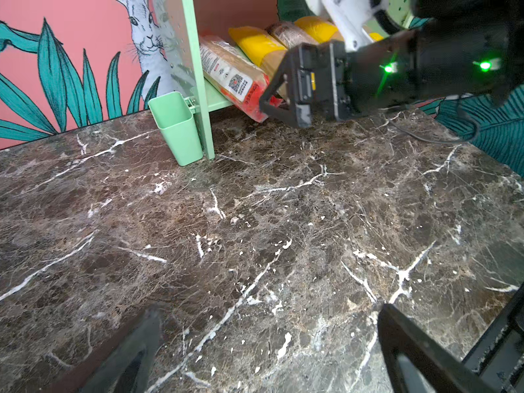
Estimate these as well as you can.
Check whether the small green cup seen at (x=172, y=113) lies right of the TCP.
no
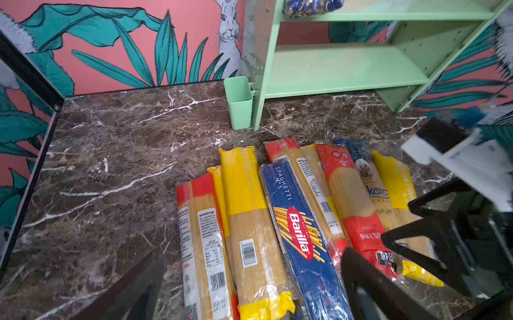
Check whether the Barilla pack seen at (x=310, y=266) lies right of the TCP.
yes
